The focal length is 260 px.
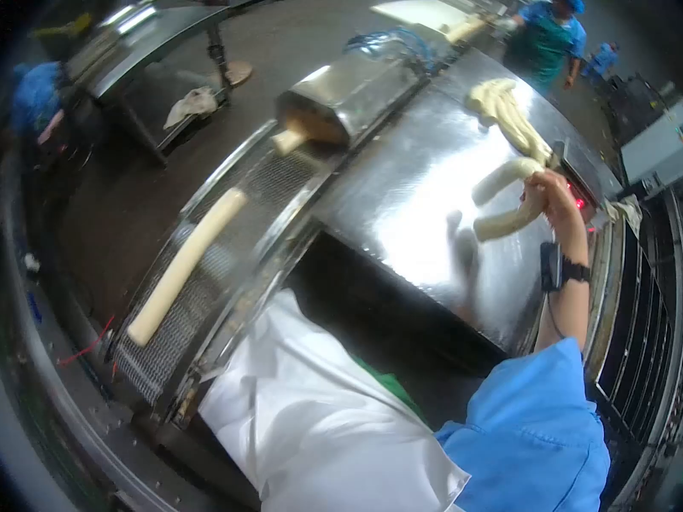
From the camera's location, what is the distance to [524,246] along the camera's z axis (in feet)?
1.810

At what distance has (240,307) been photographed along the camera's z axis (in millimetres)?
629

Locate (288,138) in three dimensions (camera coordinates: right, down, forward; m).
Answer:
(-0.115, -0.252, 0.515)

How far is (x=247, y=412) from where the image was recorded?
495 mm

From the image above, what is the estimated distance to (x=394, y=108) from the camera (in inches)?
23.99

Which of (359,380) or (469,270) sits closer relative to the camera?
(359,380)

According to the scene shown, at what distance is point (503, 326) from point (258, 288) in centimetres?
57.9

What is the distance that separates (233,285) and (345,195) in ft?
0.940

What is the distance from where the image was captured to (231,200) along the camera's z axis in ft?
1.618

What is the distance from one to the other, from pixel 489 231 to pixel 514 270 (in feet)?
0.539

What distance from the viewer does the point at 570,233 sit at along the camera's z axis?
28.7 cm

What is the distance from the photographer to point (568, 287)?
0.861 ft

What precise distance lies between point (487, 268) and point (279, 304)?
507 millimetres

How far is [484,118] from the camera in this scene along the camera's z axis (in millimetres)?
620

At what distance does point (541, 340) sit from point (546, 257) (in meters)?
0.126

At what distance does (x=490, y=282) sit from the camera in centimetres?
50.4

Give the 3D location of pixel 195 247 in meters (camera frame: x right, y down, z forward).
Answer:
(-0.284, -0.019, 0.454)

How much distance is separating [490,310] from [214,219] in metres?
0.600

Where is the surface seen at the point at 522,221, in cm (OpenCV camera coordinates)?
(32.0, -6.4, 38.5)
